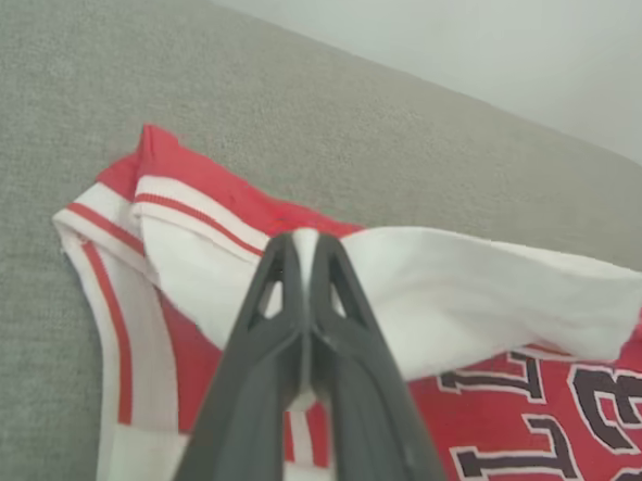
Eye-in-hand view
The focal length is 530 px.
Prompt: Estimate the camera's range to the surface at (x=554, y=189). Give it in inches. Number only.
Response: 17.2

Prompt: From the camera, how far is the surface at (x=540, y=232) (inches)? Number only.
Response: 14.1

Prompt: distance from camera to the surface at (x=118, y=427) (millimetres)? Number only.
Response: 142

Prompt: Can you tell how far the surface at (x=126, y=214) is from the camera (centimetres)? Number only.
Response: 18.4

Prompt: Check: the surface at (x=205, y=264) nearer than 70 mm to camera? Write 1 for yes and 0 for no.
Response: 0

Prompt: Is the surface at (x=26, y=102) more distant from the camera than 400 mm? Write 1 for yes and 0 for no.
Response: 0

